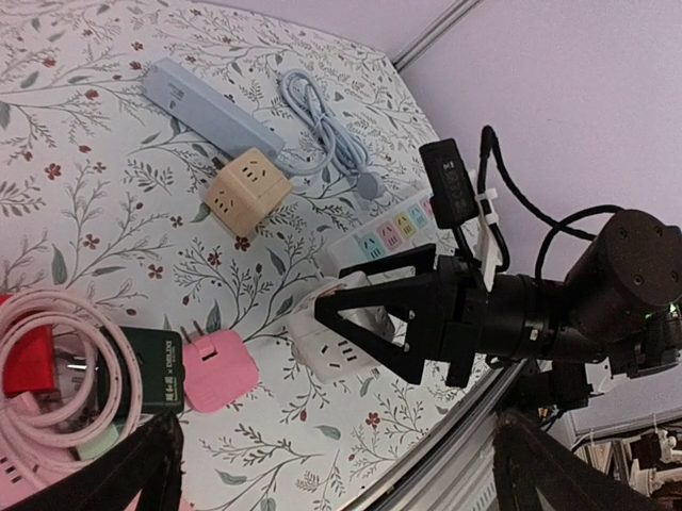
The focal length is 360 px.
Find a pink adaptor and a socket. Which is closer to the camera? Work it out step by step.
Pink adaptor: pixel (221, 372), depth ≈ 26.9 cm
Socket: pixel (249, 186), depth ≈ 31.0 cm
Comparison: 26.9 < 31.0
Closer: pink adaptor
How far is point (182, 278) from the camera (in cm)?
29.7
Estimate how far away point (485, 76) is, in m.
0.706
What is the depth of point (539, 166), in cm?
66.3
